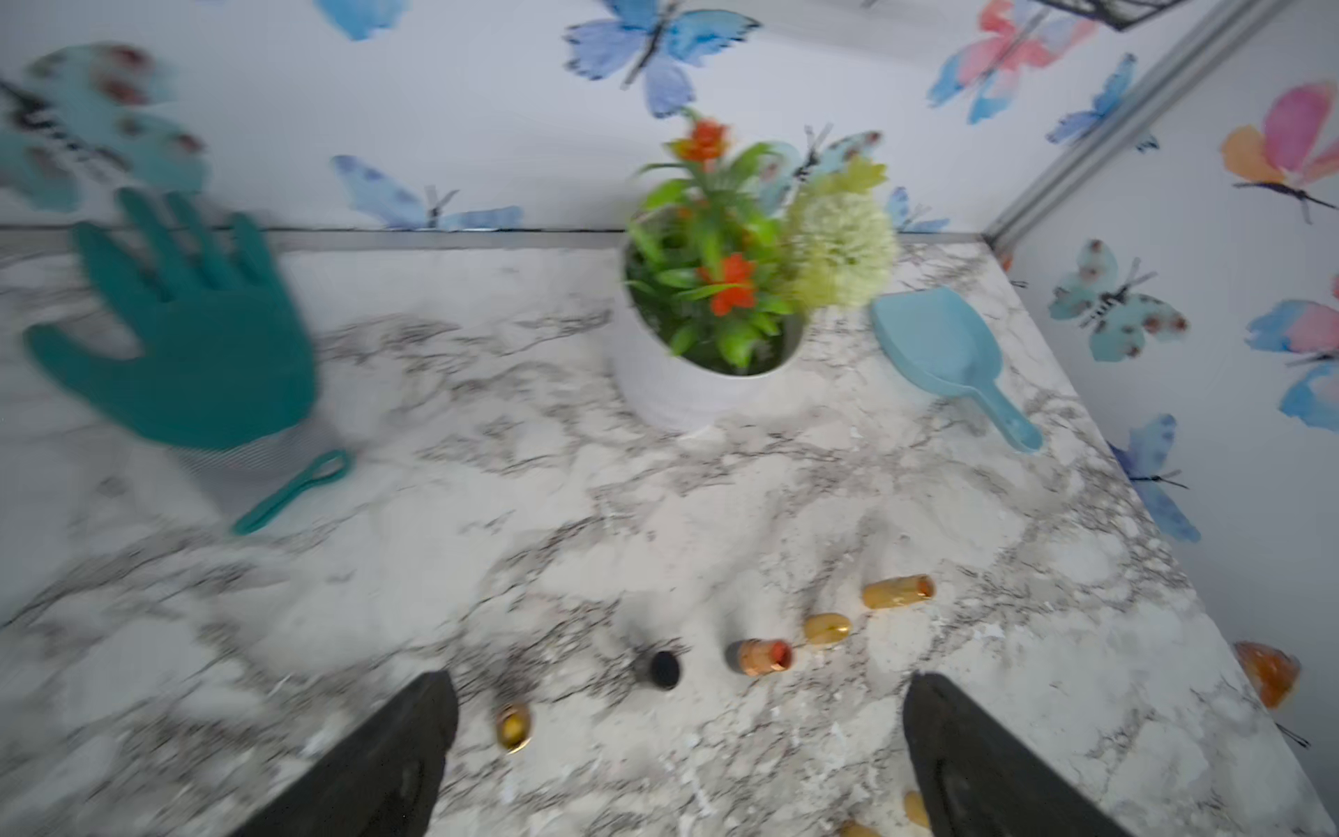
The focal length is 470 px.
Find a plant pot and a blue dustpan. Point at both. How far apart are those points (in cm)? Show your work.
Plant pot: at (676, 393), depth ≈ 29.5 cm
Blue dustpan: at (936, 338), depth ≈ 50.5 cm
Difference in the image plane ≈ 28.9 cm
Depth difference = 50.5 - 29.5 = 21.0 cm
Straight-line distance = √(difference in the image plane² + depth difference²) = √(28.9² + 21.0²) = 35.7 cm
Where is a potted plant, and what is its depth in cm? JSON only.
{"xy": [732, 274], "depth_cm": 22.6}
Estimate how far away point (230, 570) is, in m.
0.259
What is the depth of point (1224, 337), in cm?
49.1
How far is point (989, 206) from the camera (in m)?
0.614
